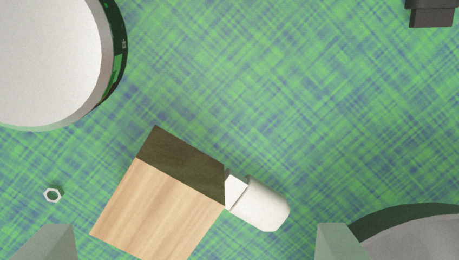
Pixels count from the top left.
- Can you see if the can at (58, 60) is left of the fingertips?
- yes
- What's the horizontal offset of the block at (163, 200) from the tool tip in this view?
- 0.020 m to the left
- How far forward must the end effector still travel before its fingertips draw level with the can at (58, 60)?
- about 0.058 m
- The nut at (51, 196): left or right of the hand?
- left
